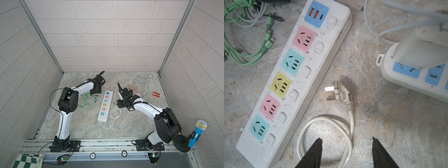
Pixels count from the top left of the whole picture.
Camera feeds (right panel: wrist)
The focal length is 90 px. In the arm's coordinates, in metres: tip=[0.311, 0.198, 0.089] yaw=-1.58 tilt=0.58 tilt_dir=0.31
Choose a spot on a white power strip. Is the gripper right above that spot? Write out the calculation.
White power strip: at (292, 73)
Going straight down, the gripper lands at: (353, 125)
Error right in the picture ≈ -0.099 m
Error up in the picture ≈ 0.083 m
Picture right, in the arm's axes = (cos(yaw), sin(yaw)) = (cos(-1.58), sin(-1.58)) = (-0.009, -1.000)
Picture up, in the arm's axes = (-sin(yaw), cos(yaw)) = (1.000, -0.009)
Move = error right · picture right + error up · picture up = -0.099 · (-0.009, -1.000) + 0.083 · (1.000, -0.009) = (0.084, 0.098) m
New position = tip + move = (0.311, 0.198) + (0.084, 0.098) = (0.395, 0.296) m
Length of the move = √(0.084² + 0.098²) = 0.129 m
Lined up (within 0.02 m)? 0.129 ≥ 0.02, so no
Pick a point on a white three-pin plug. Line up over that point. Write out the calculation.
White three-pin plug: at (342, 94)
Going straight down, the gripper lands at: (353, 125)
Error right in the picture ≈ -0.014 m
Error up in the picture ≈ 0.048 m
Picture right, in the arm's axes = (cos(yaw), sin(yaw)) = (cos(-1.58), sin(-1.58)) = (-0.009, -1.000)
Picture up, in the arm's axes = (-sin(yaw), cos(yaw)) = (1.000, -0.009)
Move = error right · picture right + error up · picture up = -0.014 · (-0.009, -1.000) + 0.048 · (1.000, -0.009) = (0.048, 0.014) m
New position = tip + move = (0.311, 0.198) + (0.048, 0.014) = (0.359, 0.212) m
Length of the move = √(0.048² + 0.014²) = 0.050 m
Lined up to begin with (within 0.02 m)? 0.050 ≥ 0.02, so no
